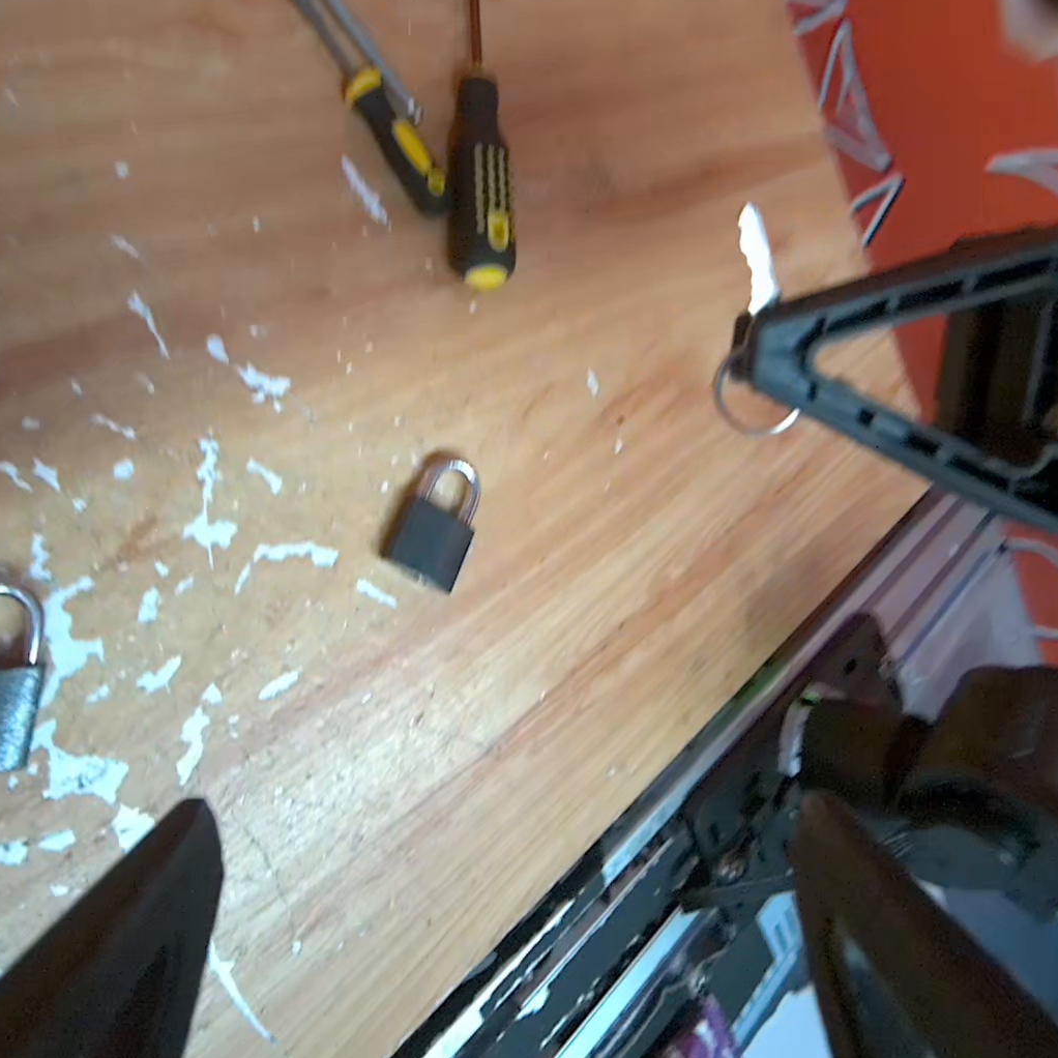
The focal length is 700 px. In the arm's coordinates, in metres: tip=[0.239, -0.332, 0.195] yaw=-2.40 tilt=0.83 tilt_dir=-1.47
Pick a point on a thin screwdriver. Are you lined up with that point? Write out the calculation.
Thin screwdriver: pixel (364, 76)
Spot straight below the gripper: (211, 669)
Gap right in the picture ≈ 0.044 m
Gap up in the picture ≈ 0.223 m
Picture right, in the arm's axes = (cos(yaw), sin(yaw)) = (cos(-2.40), sin(-2.40)) = (-0.737, -0.675)
Picture up, in the arm's axes = (-sin(yaw), cos(yaw)) = (0.675, -0.737)
Move = gap right × picture right + gap up × picture up = 0.044 × (-0.737, -0.675) + 0.223 × (0.675, -0.737) = (0.118, -0.194) m
Goal = tip + move = (0.239, -0.332) + (0.118, -0.194) = (0.357, -0.526) m
Length of the move = √(0.118² + (-0.194)²) = 0.227 m
Lined up (within 0.02 m)? 0.227 ≥ 0.02, so no
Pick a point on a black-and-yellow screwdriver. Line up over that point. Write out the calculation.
Black-and-yellow screwdriver: pixel (481, 166)
Spot straight below the gripper: (211, 669)
Gap right in the picture ≈ 0.095 m
Gap up in the picture ≈ 0.194 m
Picture right, in the arm's axes = (cos(yaw), sin(yaw)) = (cos(-2.40), sin(-2.40)) = (-0.737, -0.675)
Picture up, in the arm's axes = (-sin(yaw), cos(yaw)) = (0.675, -0.737)
Move = gap right × picture right + gap up × picture up = 0.095 × (-0.737, -0.675) + 0.194 × (0.675, -0.737) = (0.061, -0.207) m
Goal = tip + move = (0.239, -0.332) + (0.061, -0.207) = (0.300, -0.539) m
Length of the move = √(0.061² + (-0.207)²) = 0.216 m
Lined up before the move (within 0.02 m)? 0.216 ≥ 0.02, so no
